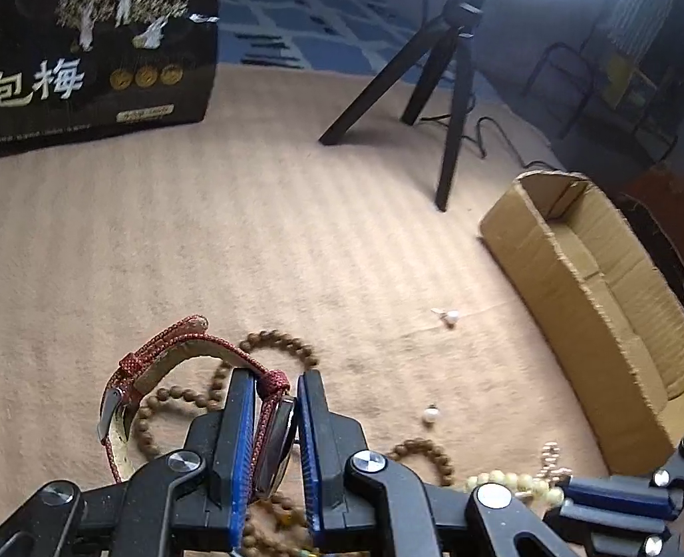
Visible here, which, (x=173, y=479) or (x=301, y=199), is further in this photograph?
(x=301, y=199)

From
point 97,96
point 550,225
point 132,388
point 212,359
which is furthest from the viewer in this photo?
point 550,225

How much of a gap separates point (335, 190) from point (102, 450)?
0.24 m

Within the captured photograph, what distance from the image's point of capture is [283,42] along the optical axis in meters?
0.50

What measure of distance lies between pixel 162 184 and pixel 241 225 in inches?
2.63

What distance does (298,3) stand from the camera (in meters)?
0.66

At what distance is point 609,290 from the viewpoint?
0.38 meters

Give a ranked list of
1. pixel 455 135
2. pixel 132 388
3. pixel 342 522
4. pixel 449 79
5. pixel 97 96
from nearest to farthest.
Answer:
1. pixel 342 522
2. pixel 132 388
3. pixel 97 96
4. pixel 455 135
5. pixel 449 79

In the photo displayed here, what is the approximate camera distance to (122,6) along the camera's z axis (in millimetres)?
211

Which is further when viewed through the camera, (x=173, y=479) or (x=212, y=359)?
(x=212, y=359)

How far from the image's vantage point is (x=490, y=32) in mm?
1597

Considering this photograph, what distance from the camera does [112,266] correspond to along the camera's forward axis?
0.698ft

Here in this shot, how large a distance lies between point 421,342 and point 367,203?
0.12 metres

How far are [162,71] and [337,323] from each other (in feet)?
0.74

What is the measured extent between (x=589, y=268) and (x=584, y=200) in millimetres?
74

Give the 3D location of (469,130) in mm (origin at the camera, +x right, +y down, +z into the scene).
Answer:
(164, -180, 473)

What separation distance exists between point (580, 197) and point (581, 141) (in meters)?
1.69

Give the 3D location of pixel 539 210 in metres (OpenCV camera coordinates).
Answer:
(0.201, -0.066, 0.375)

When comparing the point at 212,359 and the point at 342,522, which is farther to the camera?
the point at 212,359

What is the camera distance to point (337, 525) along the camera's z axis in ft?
0.22

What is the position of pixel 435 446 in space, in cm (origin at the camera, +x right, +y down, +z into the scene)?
(5.5, 9.3, 21.2)

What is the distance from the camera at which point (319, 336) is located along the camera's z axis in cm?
23.5

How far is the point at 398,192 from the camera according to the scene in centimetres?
34.6
